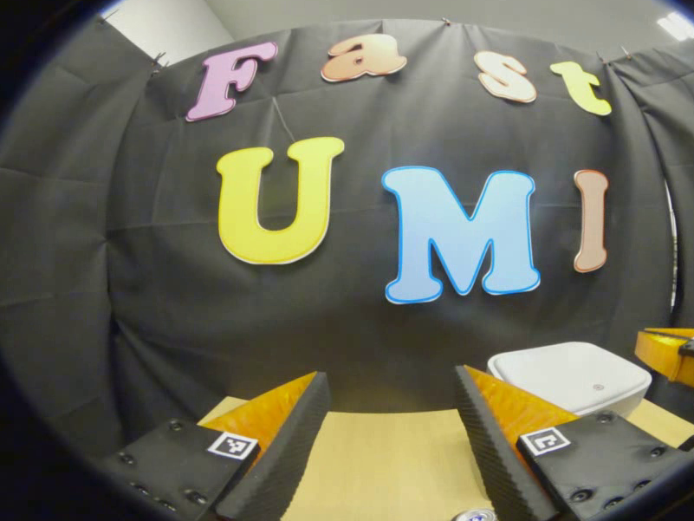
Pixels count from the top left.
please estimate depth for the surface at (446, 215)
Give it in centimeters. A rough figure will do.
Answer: 62 cm.
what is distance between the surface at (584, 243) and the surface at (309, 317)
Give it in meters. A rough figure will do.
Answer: 0.79 m.
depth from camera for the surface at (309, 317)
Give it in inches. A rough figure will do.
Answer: 26 in.
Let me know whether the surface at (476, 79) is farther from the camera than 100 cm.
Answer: No.
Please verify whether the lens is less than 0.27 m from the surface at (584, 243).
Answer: No.
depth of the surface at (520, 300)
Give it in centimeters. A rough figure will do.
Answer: 61 cm.
